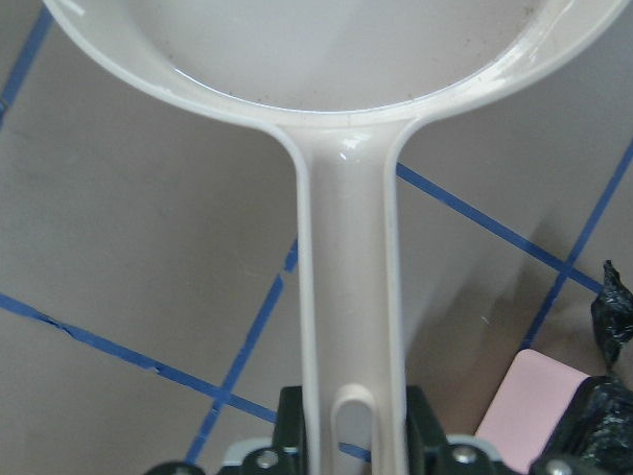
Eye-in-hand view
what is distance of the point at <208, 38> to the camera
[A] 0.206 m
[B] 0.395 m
[A] 0.206 m
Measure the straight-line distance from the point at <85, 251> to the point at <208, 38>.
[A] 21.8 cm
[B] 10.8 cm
[A] 21.8 cm
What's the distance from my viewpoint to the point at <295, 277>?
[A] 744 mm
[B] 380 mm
[B] 380 mm
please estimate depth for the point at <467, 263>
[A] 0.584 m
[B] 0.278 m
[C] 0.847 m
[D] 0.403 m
[D] 0.403 m
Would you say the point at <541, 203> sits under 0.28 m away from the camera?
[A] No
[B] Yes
[A] No
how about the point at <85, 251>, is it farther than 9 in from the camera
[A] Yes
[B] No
[A] Yes
